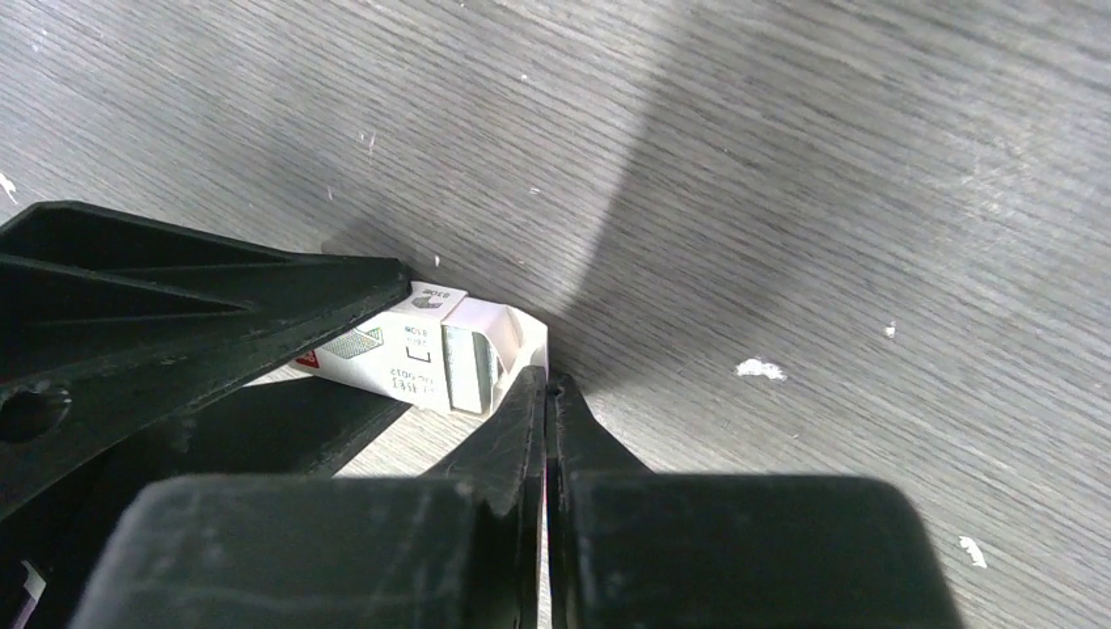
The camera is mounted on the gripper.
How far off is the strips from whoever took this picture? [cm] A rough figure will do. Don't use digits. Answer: fourteen centimetres
